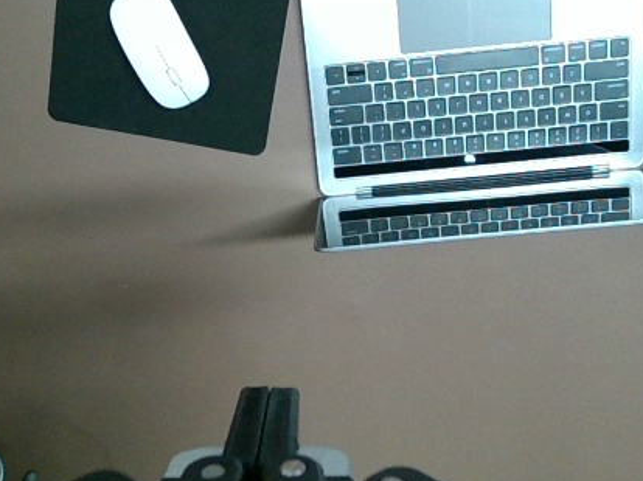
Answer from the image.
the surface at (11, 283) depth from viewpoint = 59.5cm
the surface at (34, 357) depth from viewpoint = 61.7cm
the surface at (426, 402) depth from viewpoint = 62.9cm
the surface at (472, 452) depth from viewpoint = 64.5cm
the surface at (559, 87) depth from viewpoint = 53.6cm
